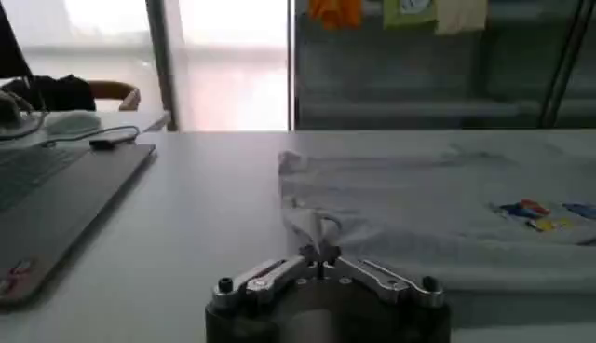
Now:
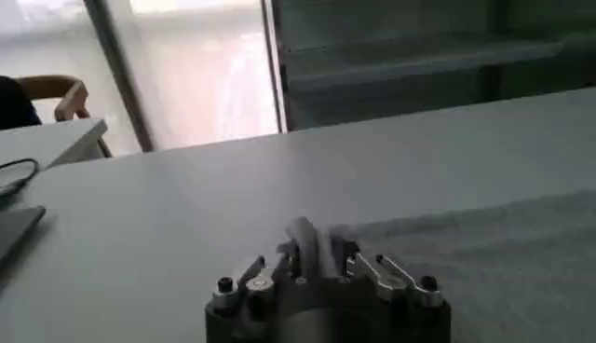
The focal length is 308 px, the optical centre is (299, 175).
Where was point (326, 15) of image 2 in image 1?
[338, 64]
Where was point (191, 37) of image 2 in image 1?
[228, 67]
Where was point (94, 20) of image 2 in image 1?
[155, 45]
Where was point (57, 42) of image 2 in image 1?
[122, 57]
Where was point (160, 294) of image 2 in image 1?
[217, 175]
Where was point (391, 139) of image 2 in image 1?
[347, 138]
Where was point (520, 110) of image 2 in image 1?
[430, 135]
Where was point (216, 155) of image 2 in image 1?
[245, 134]
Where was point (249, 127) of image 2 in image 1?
hidden
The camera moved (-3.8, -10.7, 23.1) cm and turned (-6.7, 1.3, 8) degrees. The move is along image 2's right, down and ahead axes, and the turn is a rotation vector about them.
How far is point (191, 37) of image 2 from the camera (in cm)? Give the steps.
In image 1: (228, 67)
Lens distortion: small
With the camera's turn undone = (228, 67) rotated by (6.7, -1.3, -8) degrees = (199, 36)
Parallax in x = 199 - 191 = 8 px, too small to triangulate
Estimated depth ≈ 135.5 cm
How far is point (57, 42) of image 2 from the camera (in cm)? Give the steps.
In image 1: (122, 57)
Lens distortion: small
With the camera's turn undone = (122, 57) rotated by (6.7, -1.3, -8) degrees = (85, 40)
Parallax in x = 85 - 57 = 28 px
Pixels from centre = 85 - 299 = -214 px
Depth = (focal length * move right - pixels from centre * move ahead) / parallax = (308 * (-3.8) - (-214) * 23.1) / 28 = (-1170.4 - (-4943.4)) / 28 = 3773 / 28 = 134.8 cm
